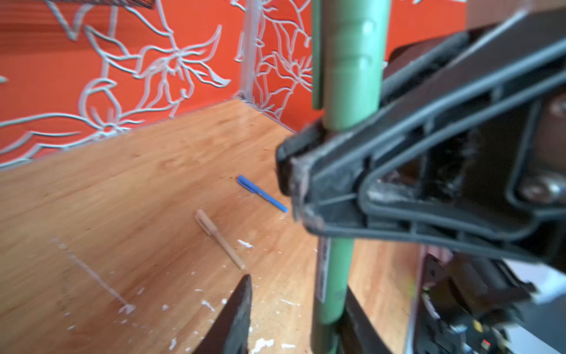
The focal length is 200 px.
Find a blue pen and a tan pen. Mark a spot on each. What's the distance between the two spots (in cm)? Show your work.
Blue pen: pixel (244, 182), depth: about 45.9 cm
Tan pen: pixel (205, 223), depth: about 36.9 cm
Difference in the image plane: about 8.5 cm
Depth difference = 45.9 - 36.9 = 9.0 cm
Distance = sqrt(difference in the image plane^2 + depth difference^2) = sqrt(8.5^2 + 9.0^2) = 12.4 cm
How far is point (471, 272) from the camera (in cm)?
28.1
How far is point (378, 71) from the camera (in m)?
0.045
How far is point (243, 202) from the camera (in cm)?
43.0
